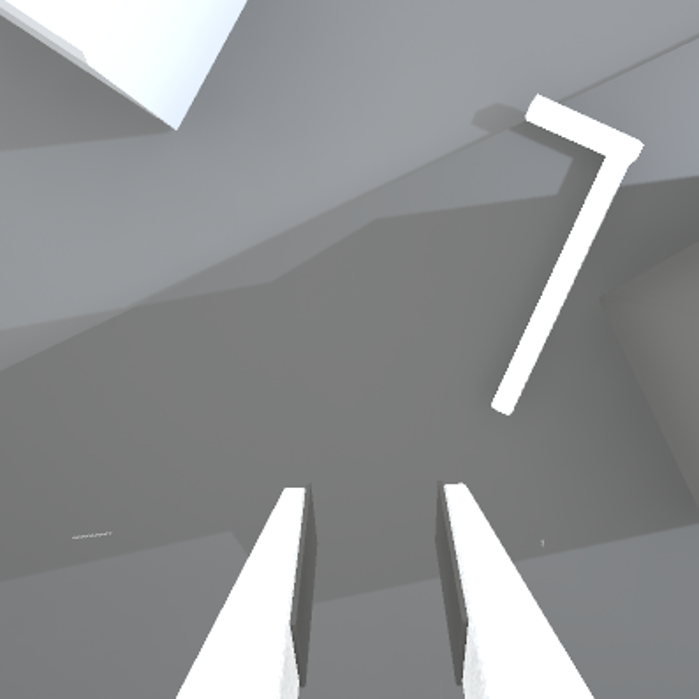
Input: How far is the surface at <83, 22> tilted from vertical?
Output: 90 deg
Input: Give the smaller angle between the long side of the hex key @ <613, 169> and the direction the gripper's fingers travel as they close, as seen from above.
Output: 66 deg
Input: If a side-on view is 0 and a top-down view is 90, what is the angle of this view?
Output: 79 deg
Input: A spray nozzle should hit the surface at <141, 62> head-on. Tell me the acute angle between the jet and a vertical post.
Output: 90 deg
